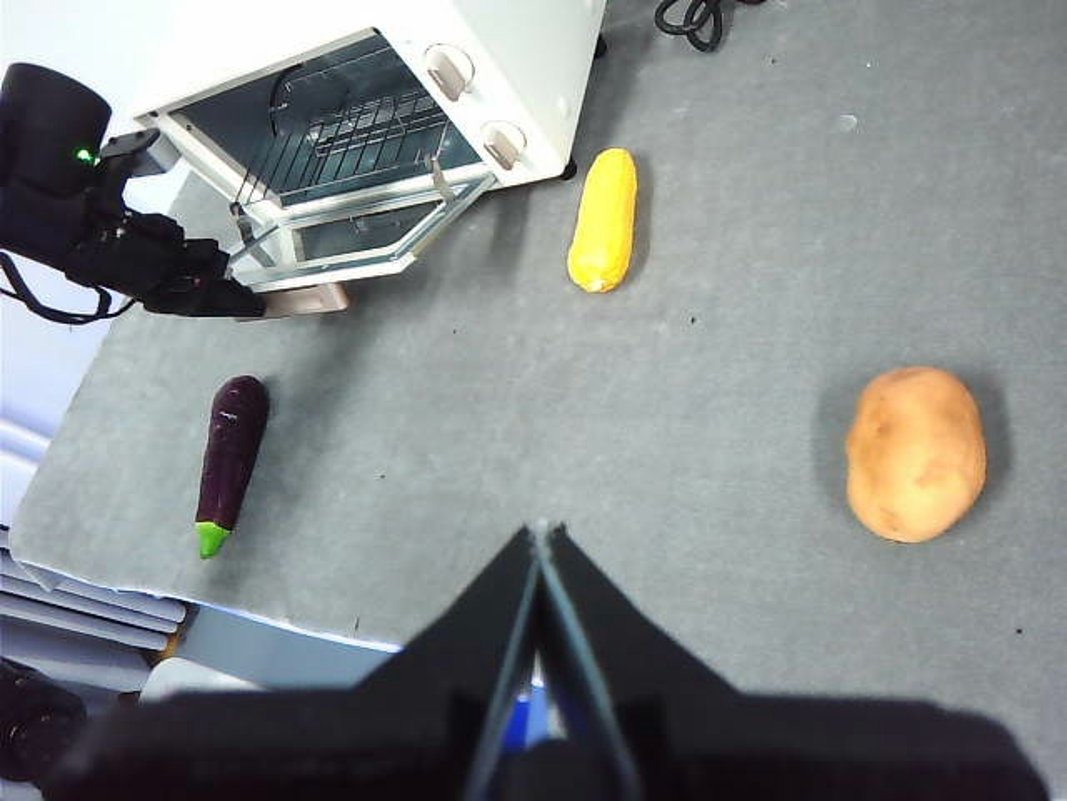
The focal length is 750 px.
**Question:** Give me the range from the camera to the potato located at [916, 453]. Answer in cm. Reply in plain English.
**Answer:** About 36.4 cm from the camera.

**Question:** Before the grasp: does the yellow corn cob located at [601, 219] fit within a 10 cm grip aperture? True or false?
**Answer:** True.

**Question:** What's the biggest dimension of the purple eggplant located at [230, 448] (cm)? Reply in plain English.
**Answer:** It measures roughly 16.3 cm.

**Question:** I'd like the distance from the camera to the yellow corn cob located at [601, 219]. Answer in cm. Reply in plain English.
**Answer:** Close to 56.2 cm.

